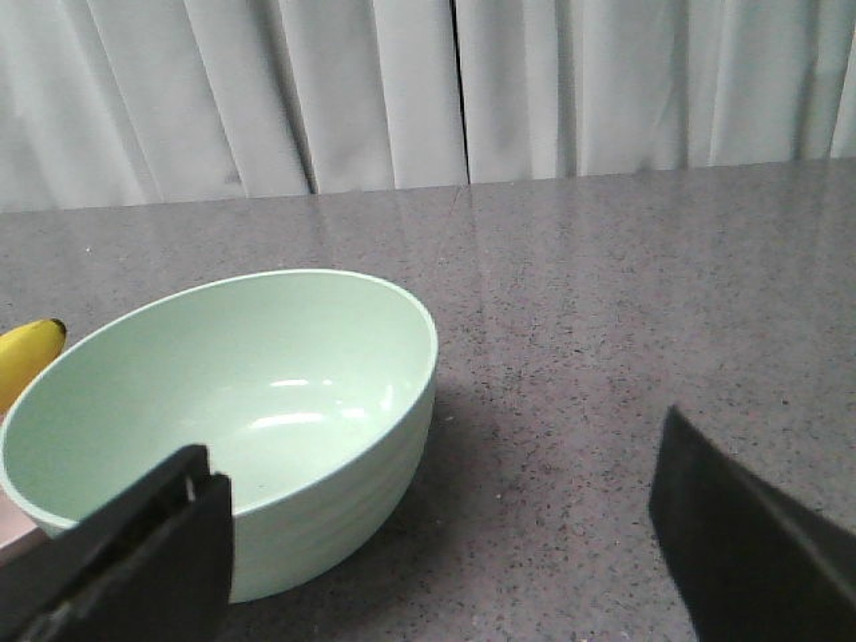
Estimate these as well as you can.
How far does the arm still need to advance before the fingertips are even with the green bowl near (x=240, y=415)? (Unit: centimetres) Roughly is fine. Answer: Approximately 25 cm.
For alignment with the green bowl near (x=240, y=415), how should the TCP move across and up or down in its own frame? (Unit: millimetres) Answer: Go 115 mm to the left and 130 mm down.
